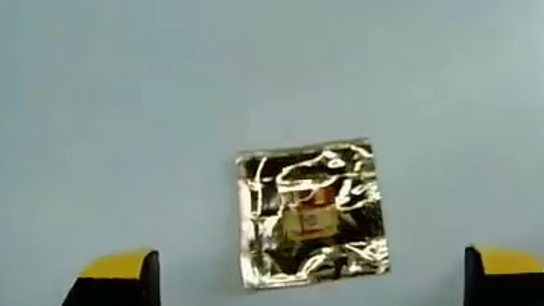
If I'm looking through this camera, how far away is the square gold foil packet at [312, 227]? Approx. 13.4 centimetres
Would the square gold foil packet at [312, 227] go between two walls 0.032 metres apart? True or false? False
